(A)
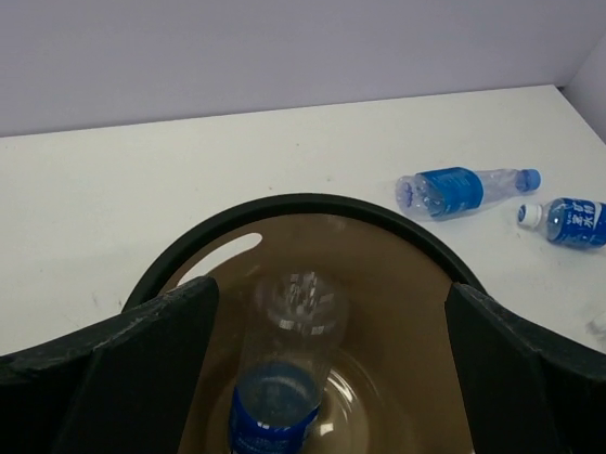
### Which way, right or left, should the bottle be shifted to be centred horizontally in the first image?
left

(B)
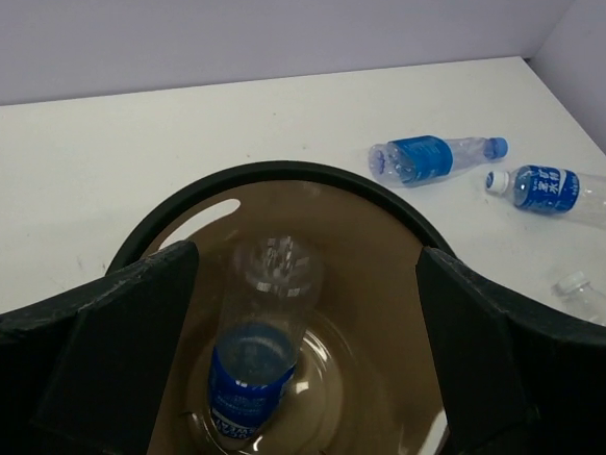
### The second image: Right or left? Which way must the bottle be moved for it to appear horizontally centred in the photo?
left

